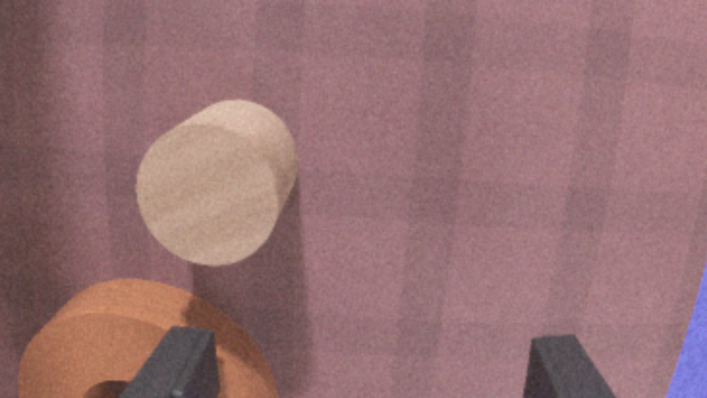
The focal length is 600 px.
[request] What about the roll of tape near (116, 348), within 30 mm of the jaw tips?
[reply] Nope.
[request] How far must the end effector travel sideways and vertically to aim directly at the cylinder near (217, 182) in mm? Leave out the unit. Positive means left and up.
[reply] +29, +44
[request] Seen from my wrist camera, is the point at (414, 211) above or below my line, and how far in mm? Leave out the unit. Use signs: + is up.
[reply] +29
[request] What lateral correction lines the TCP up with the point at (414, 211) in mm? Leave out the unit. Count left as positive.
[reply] -10
